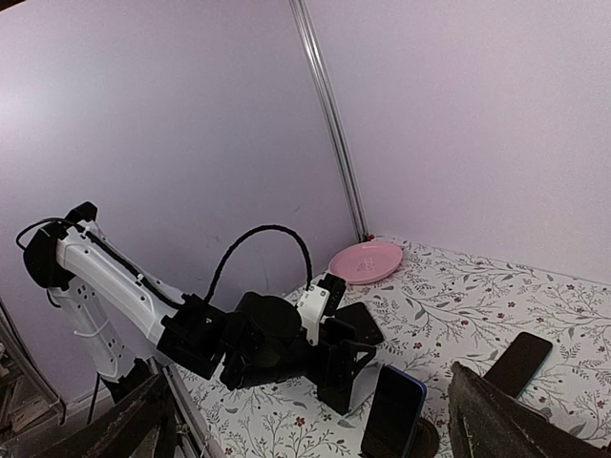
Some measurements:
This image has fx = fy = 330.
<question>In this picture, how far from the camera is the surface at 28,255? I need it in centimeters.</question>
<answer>I'd say 33.8 cm.</answer>
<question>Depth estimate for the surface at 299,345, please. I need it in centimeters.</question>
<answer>I'd estimate 39.1 cm.</answer>
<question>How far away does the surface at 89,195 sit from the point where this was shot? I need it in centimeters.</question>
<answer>The camera is 60.0 cm from the surface at 89,195.</answer>
